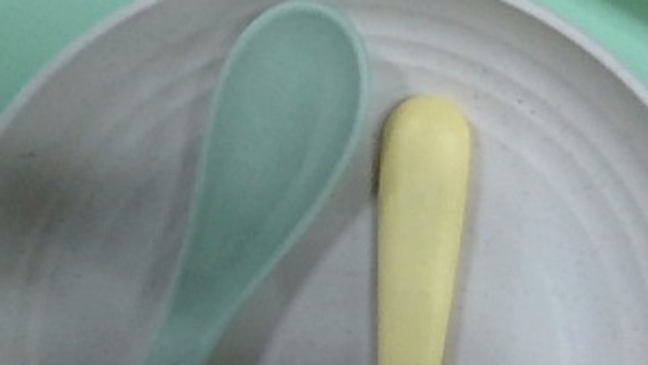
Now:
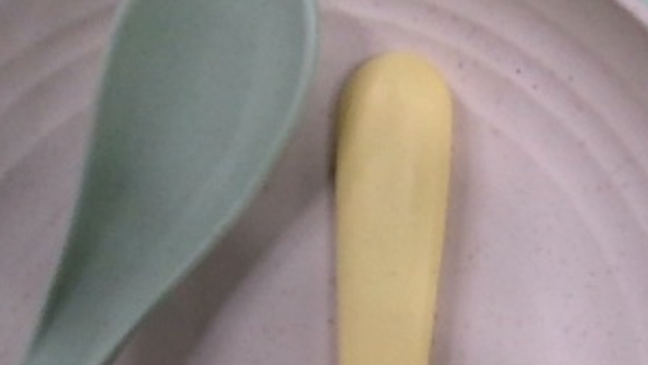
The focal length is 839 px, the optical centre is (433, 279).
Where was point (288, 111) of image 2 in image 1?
[348, 139]
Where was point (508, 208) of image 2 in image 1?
[515, 205]
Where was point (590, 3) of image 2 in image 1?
[571, 52]
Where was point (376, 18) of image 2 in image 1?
[411, 64]
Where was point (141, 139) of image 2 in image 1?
[240, 163]
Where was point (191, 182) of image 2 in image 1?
[277, 194]
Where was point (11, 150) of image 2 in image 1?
[140, 173]
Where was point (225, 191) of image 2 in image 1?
[303, 200]
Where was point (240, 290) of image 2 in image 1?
[314, 273]
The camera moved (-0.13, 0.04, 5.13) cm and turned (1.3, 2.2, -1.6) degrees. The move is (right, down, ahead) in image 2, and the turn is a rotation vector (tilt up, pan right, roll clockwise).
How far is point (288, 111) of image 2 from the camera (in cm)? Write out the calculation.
In image 1: (348, 139)
Lens distortion: small
With the camera's turn undone = (348, 139) rotated by (-1.3, -2.2, 1.6) degrees = (319, 155)
Shift in y = 155 - 111 = 44 px
Pixels from centre = 155 - 279 = -124 px
Depth = (focal length · move down - pixels from centre · move ahead) / shift = (839 · 0.04 - (-124) · 5.13) / 44 = (33.56 - (-636.12)) / 44 = 669.68 / 44 = 15.2 cm
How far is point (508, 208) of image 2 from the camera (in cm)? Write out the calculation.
In image 1: (515, 205)
Lens distortion: small
With the camera's turn undone = (515, 205) rotated by (-1.3, -2.2, 1.6) degrees = (484, 226)
Shift in x = 484 - 508 = -24 px
Pixels from centre = 484 - 433 = 51 px
Depth = (focal length · move right - pixels from centre · move ahead) / shift = (839 · (-0.13) - 51 · 5.13) / (-24) = (-109.07 - 261.63) / (-24) = -370.7 / (-24) = 15.4 cm
